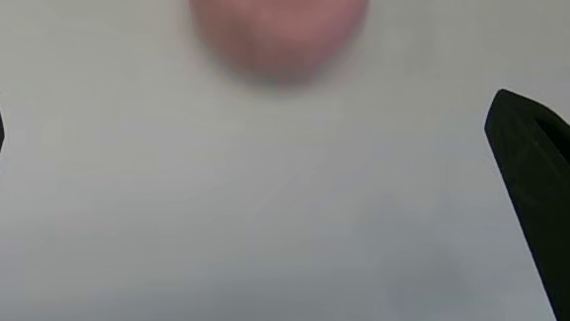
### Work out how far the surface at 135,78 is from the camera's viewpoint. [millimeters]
238 millimeters

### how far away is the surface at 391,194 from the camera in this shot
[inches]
10.1 inches

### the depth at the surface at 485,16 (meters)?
0.281 meters

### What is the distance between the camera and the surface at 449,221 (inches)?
10.3 inches

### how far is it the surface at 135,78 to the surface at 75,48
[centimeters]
2.6 centimeters

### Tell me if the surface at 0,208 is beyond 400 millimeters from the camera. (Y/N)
N

